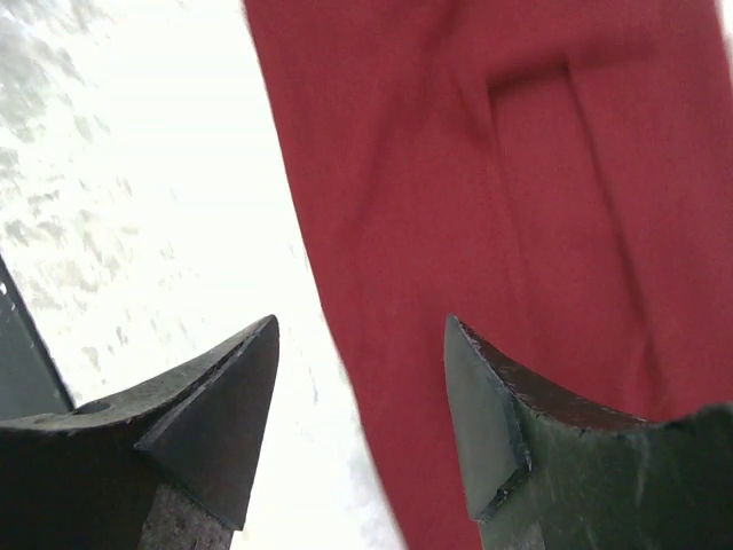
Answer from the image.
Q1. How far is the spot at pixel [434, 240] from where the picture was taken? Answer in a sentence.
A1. I'd say 268 millimeters.

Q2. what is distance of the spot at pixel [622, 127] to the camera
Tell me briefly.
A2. Roughly 248 millimeters.

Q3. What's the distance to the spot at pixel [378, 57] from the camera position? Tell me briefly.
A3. Somewhere near 253 millimeters.

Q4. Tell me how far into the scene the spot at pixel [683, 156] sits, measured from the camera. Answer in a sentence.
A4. It's 246 millimeters away.

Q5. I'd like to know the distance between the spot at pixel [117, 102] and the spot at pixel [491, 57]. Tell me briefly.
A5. About 227 millimeters, straight-line.

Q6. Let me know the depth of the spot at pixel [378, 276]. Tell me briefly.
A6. 274 millimeters from the camera.

